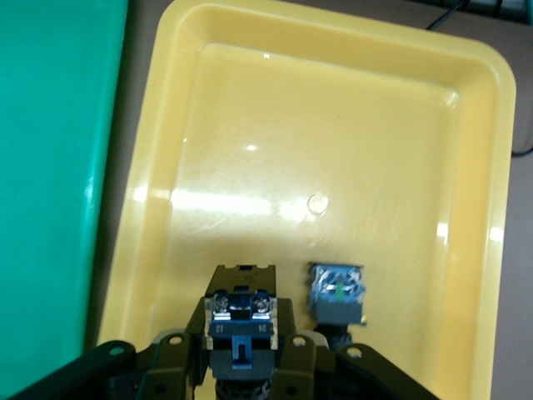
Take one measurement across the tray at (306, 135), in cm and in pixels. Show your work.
Actual size ≈ 26.2 cm
Opposite edges: (133, 163), (503, 223)
Size in the image = sqrt((503 - 133)^2 + (223 - 163)^2) = 375 px
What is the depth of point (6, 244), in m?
0.226
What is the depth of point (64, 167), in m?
0.233
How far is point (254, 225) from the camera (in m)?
0.242
